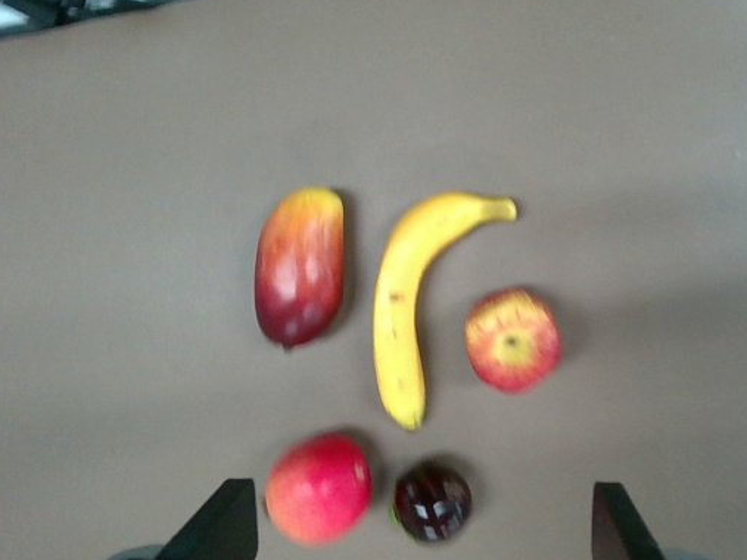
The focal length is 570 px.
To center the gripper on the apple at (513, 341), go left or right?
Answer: The lateral correction needed for the apple at (513, 341) is to the right.
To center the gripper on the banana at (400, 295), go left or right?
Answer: The lateral correction needed for the banana at (400, 295) is to the left.
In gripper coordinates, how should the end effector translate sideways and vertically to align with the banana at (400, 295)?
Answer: The in-plane displacement from the gripper axis to the banana at (400, 295) amounts to 0.034 m to the left and 0.040 m up.
